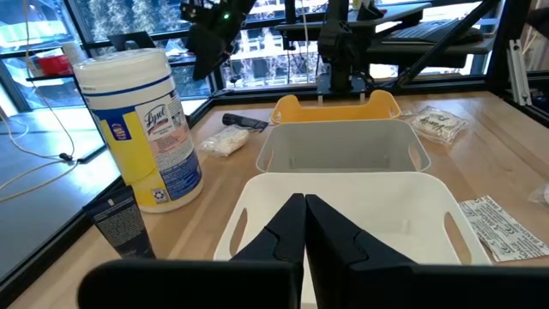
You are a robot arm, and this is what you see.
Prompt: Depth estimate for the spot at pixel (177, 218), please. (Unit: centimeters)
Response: 38.9 cm

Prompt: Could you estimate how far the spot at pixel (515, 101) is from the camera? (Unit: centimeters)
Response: 58.9 cm

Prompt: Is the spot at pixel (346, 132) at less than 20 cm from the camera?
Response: No

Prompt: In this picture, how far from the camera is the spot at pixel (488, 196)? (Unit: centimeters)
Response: 35.1 cm

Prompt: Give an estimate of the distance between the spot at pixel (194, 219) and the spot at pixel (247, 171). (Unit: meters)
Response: 0.130 m

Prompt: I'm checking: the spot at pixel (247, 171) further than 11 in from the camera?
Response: Yes

